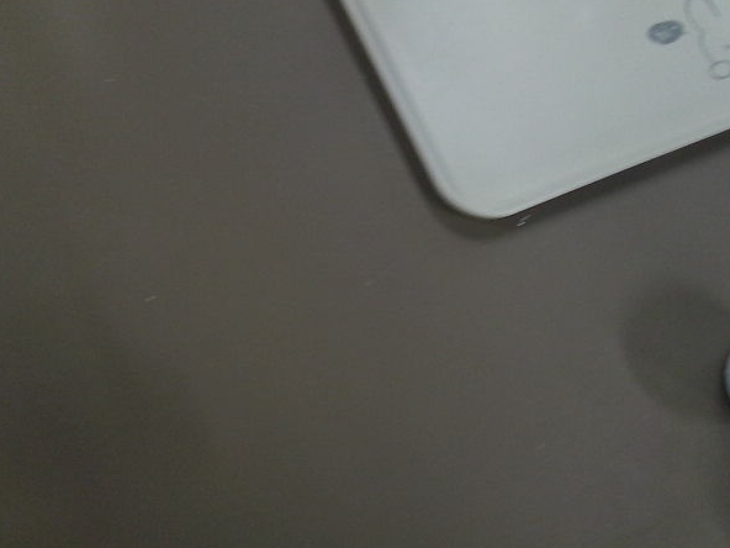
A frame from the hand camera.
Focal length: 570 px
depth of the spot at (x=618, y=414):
292 millimeters
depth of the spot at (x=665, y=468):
289 millimeters
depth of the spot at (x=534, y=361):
295 millimeters
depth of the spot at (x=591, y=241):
319 millimeters
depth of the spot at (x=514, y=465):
281 millimeters
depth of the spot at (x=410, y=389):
283 millimeters
